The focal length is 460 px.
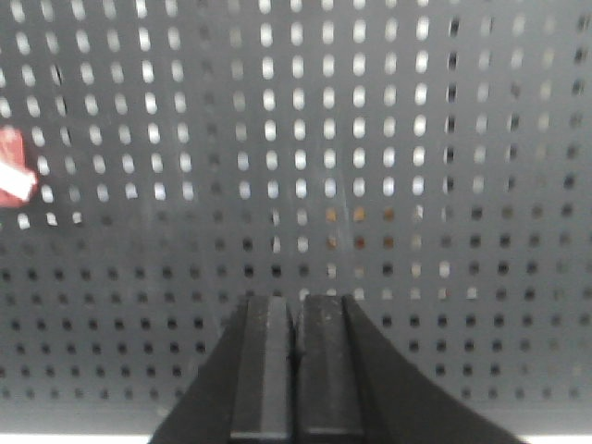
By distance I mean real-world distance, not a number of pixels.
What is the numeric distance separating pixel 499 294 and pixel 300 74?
0.543ft

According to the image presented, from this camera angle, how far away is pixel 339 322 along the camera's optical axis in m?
0.100

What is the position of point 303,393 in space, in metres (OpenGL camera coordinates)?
(0.001, -0.031, -0.078)

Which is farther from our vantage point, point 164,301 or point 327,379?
point 164,301

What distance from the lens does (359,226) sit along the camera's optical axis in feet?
0.837

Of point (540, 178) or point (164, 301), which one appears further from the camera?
point (164, 301)

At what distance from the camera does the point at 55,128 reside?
25.0 cm

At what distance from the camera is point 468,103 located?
238mm

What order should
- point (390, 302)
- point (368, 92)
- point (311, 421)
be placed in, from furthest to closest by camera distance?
point (390, 302)
point (368, 92)
point (311, 421)

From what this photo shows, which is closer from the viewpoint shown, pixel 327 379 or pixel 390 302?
pixel 327 379

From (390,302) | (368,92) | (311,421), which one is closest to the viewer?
(311,421)

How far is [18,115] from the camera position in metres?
0.249

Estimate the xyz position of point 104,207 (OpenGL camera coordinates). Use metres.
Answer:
(-0.107, 0.000, -0.259)

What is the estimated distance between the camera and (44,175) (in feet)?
0.839

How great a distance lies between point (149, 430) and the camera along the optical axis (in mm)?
294

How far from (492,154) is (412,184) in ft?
0.145

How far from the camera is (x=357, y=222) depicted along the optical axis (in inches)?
10.03

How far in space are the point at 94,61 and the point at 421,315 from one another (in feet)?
0.745

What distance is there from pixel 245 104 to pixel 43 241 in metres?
0.141

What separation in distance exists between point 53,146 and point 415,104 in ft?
0.644

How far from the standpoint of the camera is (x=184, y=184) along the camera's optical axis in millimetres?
255

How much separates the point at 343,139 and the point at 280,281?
0.089 meters

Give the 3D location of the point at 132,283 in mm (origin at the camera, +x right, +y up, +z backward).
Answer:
(-95, -44, -269)
